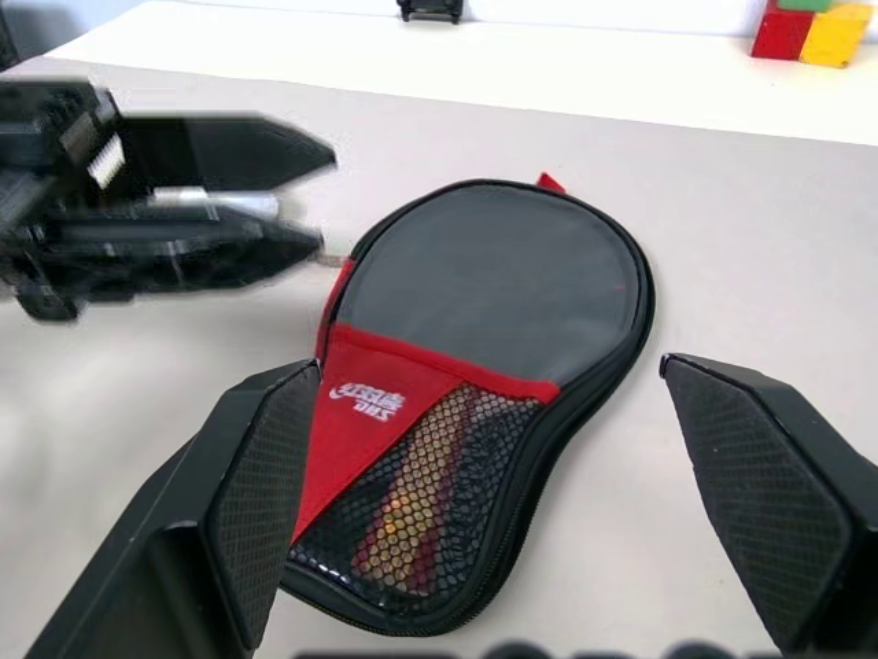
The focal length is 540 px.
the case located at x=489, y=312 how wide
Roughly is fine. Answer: 5 in
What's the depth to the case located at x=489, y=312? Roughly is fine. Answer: 12 in
